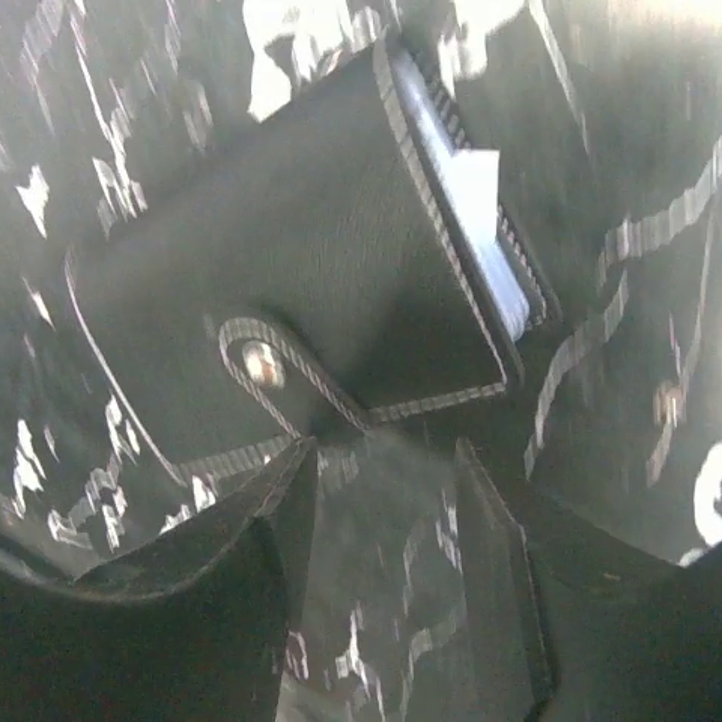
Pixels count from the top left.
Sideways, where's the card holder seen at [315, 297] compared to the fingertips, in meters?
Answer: left: 0.014
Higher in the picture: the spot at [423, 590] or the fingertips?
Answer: the fingertips
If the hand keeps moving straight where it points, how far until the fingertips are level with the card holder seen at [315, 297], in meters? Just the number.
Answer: 0.019
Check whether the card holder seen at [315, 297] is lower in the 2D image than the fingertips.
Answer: no
